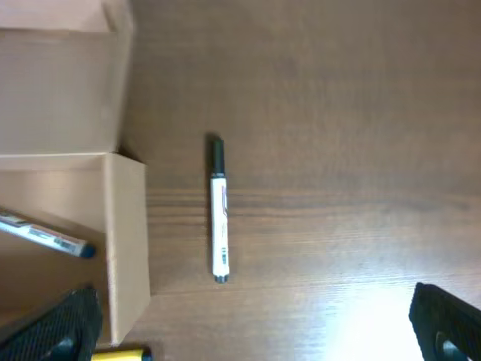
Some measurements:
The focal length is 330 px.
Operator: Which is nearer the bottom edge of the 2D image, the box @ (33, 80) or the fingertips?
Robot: the fingertips
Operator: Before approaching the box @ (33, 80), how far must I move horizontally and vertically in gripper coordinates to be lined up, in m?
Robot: 0.171 metres left; 0.038 metres up
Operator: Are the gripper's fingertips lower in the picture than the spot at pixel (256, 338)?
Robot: no
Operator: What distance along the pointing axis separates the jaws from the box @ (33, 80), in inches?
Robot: 7.0 inches
